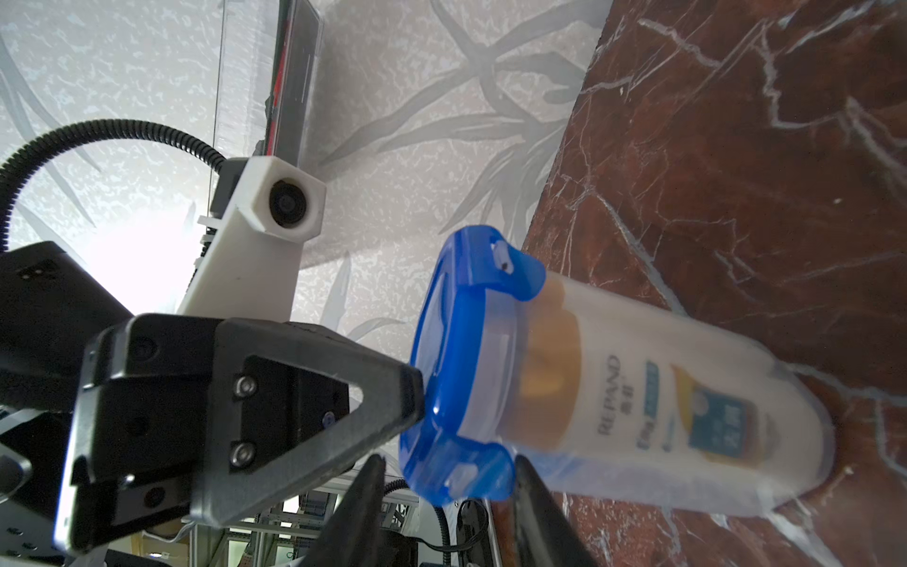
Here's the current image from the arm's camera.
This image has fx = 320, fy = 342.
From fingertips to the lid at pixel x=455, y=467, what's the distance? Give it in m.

roughly 0.004 m

